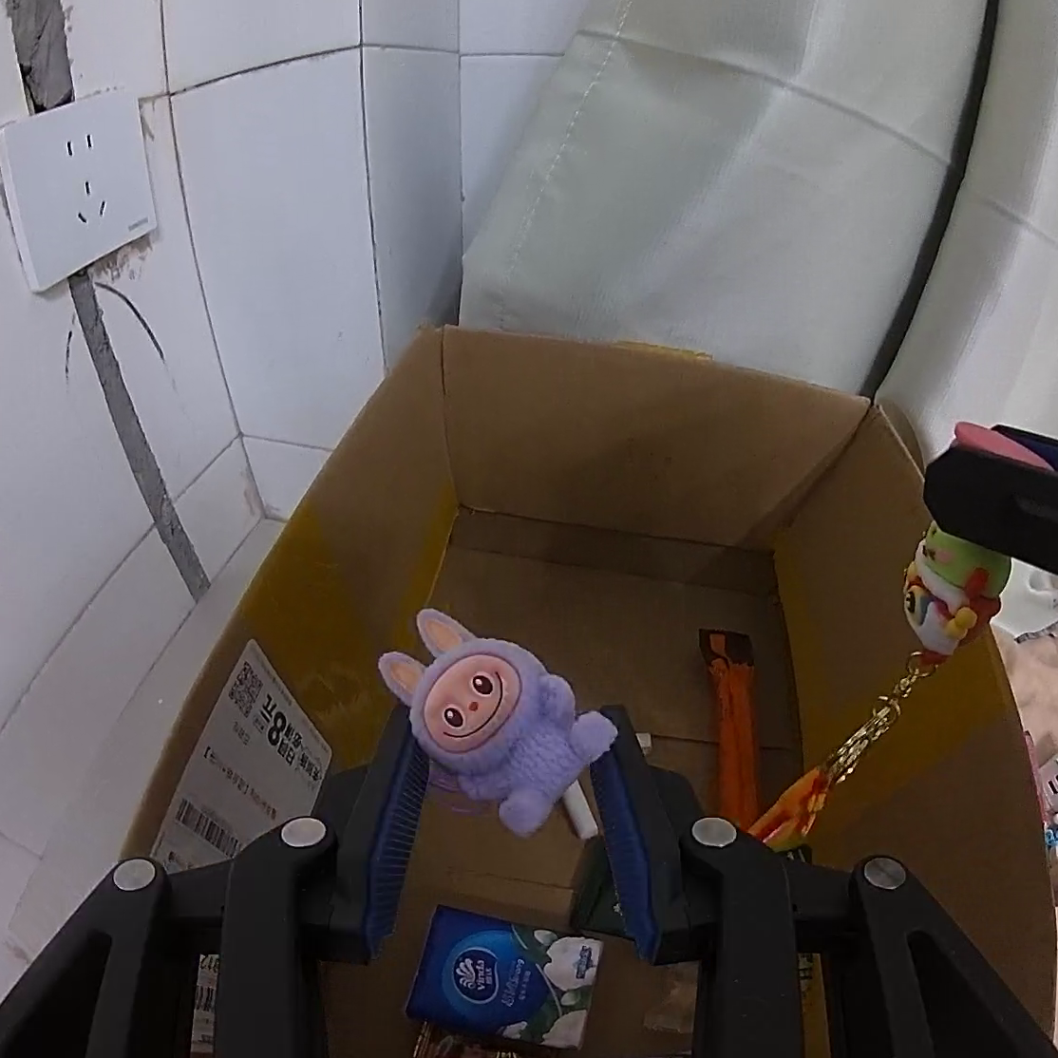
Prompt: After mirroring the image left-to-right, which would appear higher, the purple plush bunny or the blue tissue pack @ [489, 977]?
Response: the purple plush bunny

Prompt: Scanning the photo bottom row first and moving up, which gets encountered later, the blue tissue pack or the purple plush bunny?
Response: the purple plush bunny

